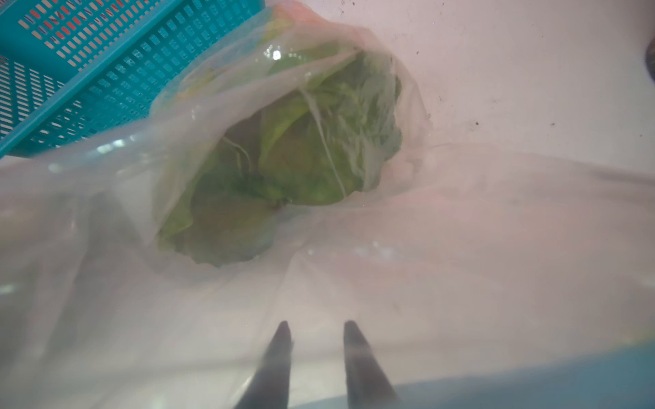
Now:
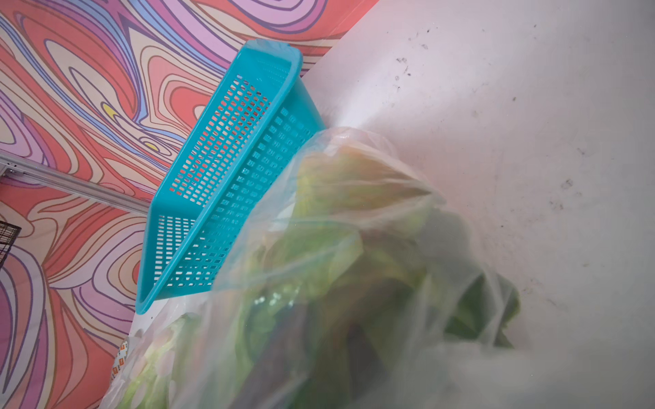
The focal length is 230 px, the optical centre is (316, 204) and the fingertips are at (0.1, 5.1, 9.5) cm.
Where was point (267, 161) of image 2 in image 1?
[192, 32]
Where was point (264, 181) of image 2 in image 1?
[183, 55]
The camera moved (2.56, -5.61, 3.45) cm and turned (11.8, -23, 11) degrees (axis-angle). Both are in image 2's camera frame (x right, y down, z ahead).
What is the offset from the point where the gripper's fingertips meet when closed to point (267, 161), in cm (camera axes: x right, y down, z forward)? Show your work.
In image 1: (192, 32)
Lens distortion: small, but non-square pixels can throw off triangulation
Estimated depth ≈ 27.0 cm
Right of the camera ≈ -5.7 cm
Down from the camera ≈ -4.7 cm
Offset = (right, down, depth) - fingertips = (-5.7, -4.7, 27.0) - (0.1, 5.1, 9.5) = (-5.8, -9.8, 17.5) cm
Is that point where the fingertips would close? no
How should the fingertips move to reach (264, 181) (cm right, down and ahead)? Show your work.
In image 1: (183, 55)
Lens distortion: small, but non-square pixels can throw off triangulation
Estimated depth ≈ 28.5 cm
Right of the camera ≈ -6.4 cm
Down from the camera ≈ -2.6 cm
Offset = (right, down, depth) - fingertips = (-6.4, -2.6, 28.5) - (0.1, 5.1, 9.5) = (-6.5, -7.7, 19.0) cm
Is that point where the fingertips would close? no
